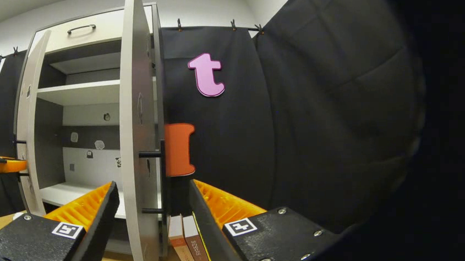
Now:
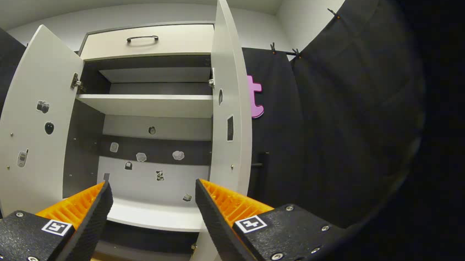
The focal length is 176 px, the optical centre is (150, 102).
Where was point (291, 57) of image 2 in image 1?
[254, 33]
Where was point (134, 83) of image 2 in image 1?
[86, 73]
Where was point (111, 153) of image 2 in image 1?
[73, 143]
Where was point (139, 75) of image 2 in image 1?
[86, 64]
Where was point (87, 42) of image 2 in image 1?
[35, 38]
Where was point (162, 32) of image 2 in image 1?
[99, 20]
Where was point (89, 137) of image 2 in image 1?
[50, 129]
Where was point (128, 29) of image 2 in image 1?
[70, 21]
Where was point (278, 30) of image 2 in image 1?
[243, 8]
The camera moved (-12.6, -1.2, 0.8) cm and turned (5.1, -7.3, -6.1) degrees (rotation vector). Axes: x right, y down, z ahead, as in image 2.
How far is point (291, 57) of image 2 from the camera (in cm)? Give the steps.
Same point in image 1: (254, 33)
Lens distortion: too large to triangulate
Estimated depth ≈ 102.0 cm
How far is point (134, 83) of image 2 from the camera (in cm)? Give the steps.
Same point in image 1: (86, 73)
Lens distortion: too large to triangulate
Estimated depth ≈ 93.8 cm
